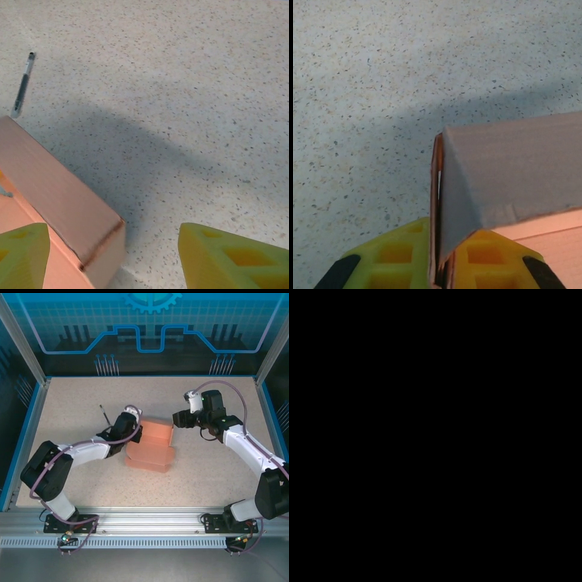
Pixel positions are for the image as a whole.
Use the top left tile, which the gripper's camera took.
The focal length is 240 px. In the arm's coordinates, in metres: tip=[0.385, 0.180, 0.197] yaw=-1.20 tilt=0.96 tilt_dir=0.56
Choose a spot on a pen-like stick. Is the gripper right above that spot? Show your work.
Pen-like stick: at (23, 84)
Spot straight below the gripper: (160, 255)
Gap right in the picture ≈ -0.212 m
Gap up in the picture ≈ 0.285 m
Picture right, in the arm's axes = (cos(yaw), sin(yaw)) = (cos(-1.20), sin(-1.20)) = (0.362, -0.932)
Picture up, in the arm's axes = (-sin(yaw), cos(yaw)) = (0.932, 0.362)
Move = gap right × picture right + gap up × picture up = -0.212 × (0.362, -0.932) + 0.285 × (0.932, 0.362) = (0.189, 0.301) m
Goal = tip + move = (0.385, 0.180) + (0.189, 0.301) = (0.574, 0.481) m
Length of the move = √(0.189² + 0.301²) = 0.355 m
Lined up (within 0.02 m)? 0.355 ≥ 0.02, so no
